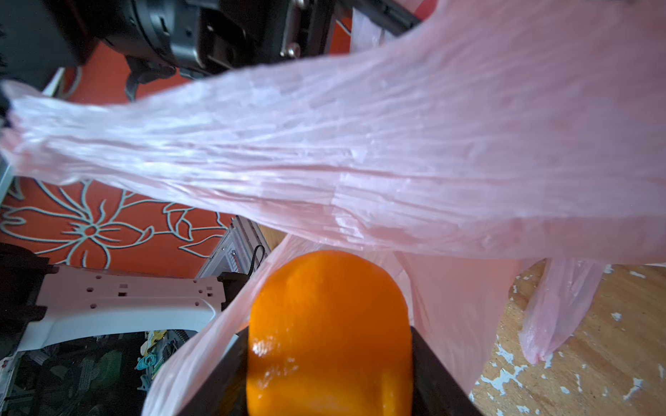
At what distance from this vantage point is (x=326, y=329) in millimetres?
71

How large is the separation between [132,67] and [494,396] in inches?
16.54

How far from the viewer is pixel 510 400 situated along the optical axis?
0.878ft

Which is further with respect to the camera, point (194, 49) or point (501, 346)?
point (501, 346)

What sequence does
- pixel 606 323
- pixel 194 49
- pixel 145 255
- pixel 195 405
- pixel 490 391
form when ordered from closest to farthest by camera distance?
pixel 195 405, pixel 194 49, pixel 606 323, pixel 490 391, pixel 145 255

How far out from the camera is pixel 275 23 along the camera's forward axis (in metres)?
0.10

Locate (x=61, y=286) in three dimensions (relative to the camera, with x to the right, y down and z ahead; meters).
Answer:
(-0.280, 0.076, 0.246)

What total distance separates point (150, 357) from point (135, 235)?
40.6cm

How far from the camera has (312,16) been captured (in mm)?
100

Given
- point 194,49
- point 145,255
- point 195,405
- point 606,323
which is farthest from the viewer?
point 145,255

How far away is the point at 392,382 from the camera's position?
70 millimetres

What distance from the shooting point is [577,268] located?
0.26 metres

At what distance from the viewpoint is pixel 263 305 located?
0.251ft

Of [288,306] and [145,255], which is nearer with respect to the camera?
[288,306]

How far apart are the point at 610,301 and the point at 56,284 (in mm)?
562

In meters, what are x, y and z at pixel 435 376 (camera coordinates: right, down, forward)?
(0.030, 0.047, 0.073)

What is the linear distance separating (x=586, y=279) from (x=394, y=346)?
30.3 centimetres

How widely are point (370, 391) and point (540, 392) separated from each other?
307mm

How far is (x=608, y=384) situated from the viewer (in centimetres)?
23.3

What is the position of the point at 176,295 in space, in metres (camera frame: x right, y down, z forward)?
(-0.212, 0.111, 0.324)

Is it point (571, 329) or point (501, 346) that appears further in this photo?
point (501, 346)

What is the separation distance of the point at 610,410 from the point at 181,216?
772 millimetres

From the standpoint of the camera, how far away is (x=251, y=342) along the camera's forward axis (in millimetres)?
74
